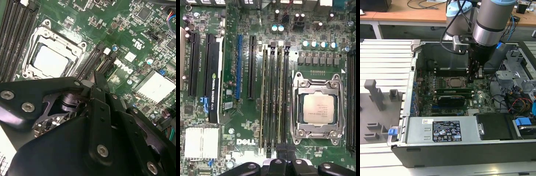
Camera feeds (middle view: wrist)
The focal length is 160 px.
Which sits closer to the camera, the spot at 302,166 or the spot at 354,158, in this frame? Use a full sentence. Checking the spot at 302,166 against the spot at 354,158, the one with less depth is the spot at 302,166.
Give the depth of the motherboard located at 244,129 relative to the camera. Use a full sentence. The range from the camera to the motherboard located at 244,129 is 0.230 m.
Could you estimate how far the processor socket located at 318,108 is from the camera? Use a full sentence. The camera sees the processor socket located at 318,108 at a depth of 0.223 m.
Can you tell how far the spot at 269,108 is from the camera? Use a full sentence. The camera sees the spot at 269,108 at a depth of 0.229 m.
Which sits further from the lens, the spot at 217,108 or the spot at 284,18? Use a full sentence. Comparing the spot at 217,108 and the spot at 284,18, the more distant object is the spot at 284,18.
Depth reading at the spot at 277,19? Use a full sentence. In this image, the depth of the spot at 277,19 is roughly 0.239 m.
